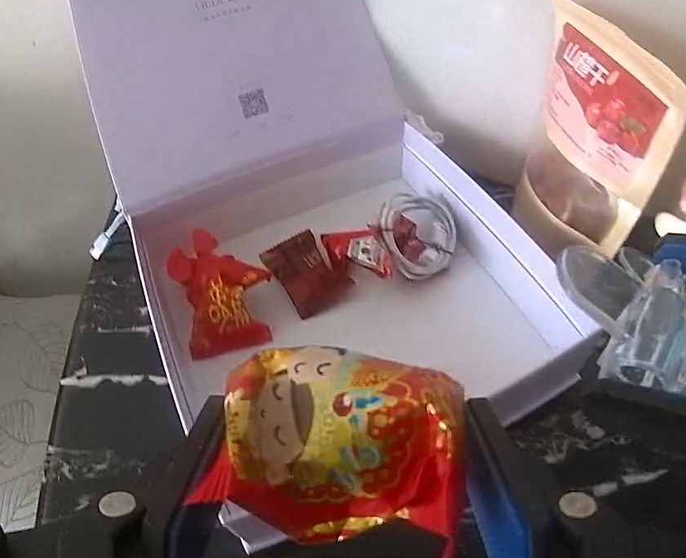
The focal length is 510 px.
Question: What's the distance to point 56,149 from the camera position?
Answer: Depth: 61.8 cm.

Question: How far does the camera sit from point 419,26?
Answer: About 35.3 cm.

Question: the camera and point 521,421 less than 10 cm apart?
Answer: No.

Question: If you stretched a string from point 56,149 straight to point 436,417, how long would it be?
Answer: Somewhere around 70.8 cm.

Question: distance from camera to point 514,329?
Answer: About 31.7 cm from the camera.

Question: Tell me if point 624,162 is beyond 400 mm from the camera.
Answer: No.

